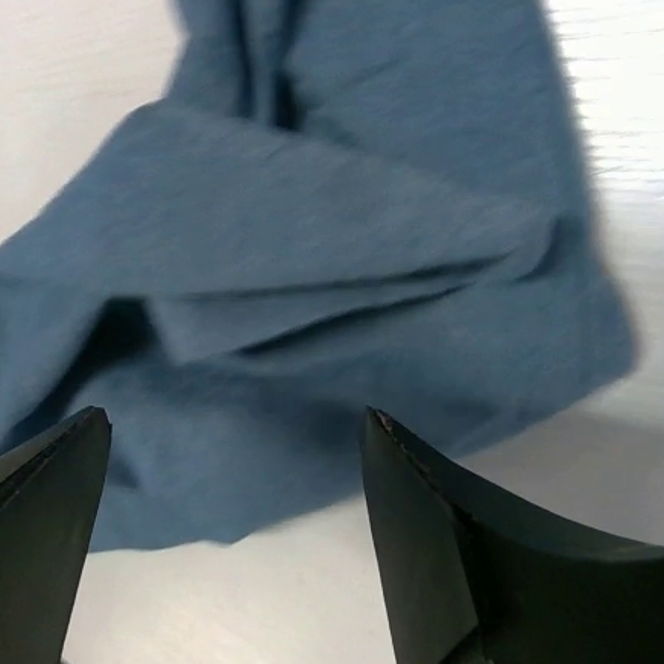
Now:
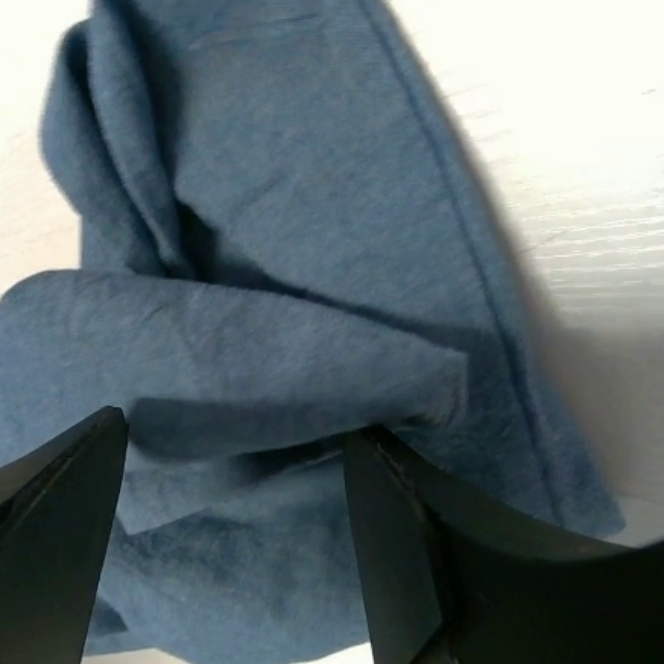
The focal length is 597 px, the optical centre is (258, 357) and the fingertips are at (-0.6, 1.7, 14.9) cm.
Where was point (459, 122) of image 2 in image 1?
[555, 37]
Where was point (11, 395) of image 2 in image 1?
[109, 213]
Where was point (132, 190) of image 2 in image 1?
[257, 48]
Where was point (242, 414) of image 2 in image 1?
[349, 245]
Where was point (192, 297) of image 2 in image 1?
[310, 145]
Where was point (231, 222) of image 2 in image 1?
[337, 95]
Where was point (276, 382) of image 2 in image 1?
[383, 222]
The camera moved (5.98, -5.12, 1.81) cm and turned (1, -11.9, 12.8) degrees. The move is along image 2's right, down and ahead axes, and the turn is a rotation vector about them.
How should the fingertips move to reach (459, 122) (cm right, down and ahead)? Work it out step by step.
Match in image 1: (555, 37)
Lens distortion: small
With the camera's turn undone = (555, 37) rotated by (-1, 11.9, -12.8) degrees = (632, -67)
Parallax in y = -67 − 122 = -189 px
Pixels from centre = -67 − 357 = -424 px
Depth = (focal length × move down − pixels from centre × move ahead) ÷ parallax = (597 × (-5.12) − (-424) × 1.81) ÷ (-189) = (-3056.64 − (-767.44)) ÷ (-189) = -2289.2 ÷ (-189) = 12.1 cm
Right of the camera = (x − centre x) × depth ÷ focal length = (459 − 258) × 12.1 ÷ 597 = 4.1 cm
Down from the camera = (y − centre y) × depth ÷ focal length = (122 − 357) × 12.1 ÷ 597 = -4.8 cm
Offset = (right, down, depth) − fingertips = (4.1, -4.8, 12.1) − (-0.6, 1.7, 14.9) = (4.7, -6.5, -2.8) cm
Between the fingers? no
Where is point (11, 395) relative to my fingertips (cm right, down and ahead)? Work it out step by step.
Match in image 1: (109, 213)
Lens distortion: small
With the camera's turn undone = (109, 213) rotated by (-1, 11.9, -12.8) degrees = (210, 250)
Parallax in x = 210 − 11 = 199 px
Pixels from centre = 210 − 258 = -48 px
Depth = (focal length × move right − pixels from centre × move ahead) ÷ parallax = (597 × 5.98 − (-48) × 1.81) ÷ 199 = (3570.06 − (-86.88)) ÷ 199 = 3656.94 ÷ 199 = 18.4 cm
Right of the camera = (x − centre x) × depth ÷ focal length = (11 − 258) × 18.4 ÷ 597 = -7.6 cm
Down from the camera = (y − centre y) × depth ÷ focal length = (395 − 357) × 18.4 ÷ 597 = 1.2 cm
Offset = (right, down, depth) − fingertips = (-7.6, 1.2, 18.4) − (-0.6, 1.7, 14.9) = (-7.0, -0.5, 3.5) cm
Between the fingers? no
